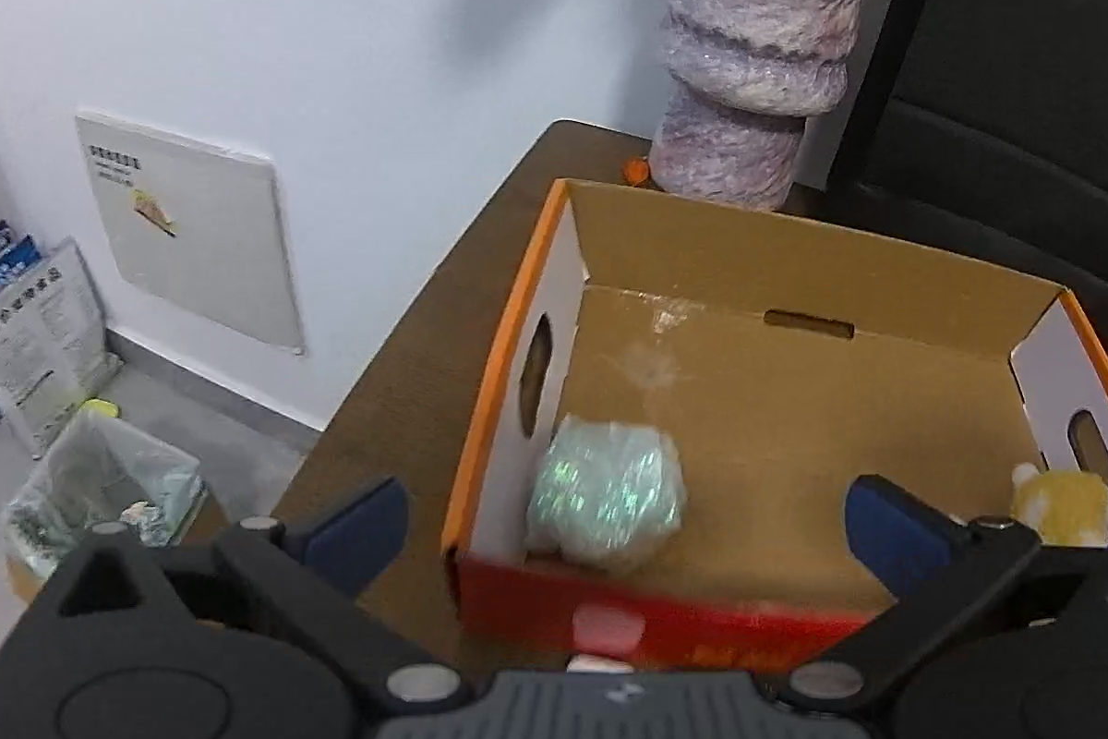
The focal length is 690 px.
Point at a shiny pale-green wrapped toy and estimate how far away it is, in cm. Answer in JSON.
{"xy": [608, 502], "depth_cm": 24.3}
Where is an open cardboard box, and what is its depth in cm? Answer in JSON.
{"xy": [788, 258], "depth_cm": 38.5}
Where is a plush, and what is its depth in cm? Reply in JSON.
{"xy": [1065, 502], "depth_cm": 27.5}
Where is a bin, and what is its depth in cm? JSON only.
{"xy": [104, 498], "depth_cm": 71.9}
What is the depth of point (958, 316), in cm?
39.9
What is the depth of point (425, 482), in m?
0.294
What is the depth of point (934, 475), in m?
0.342
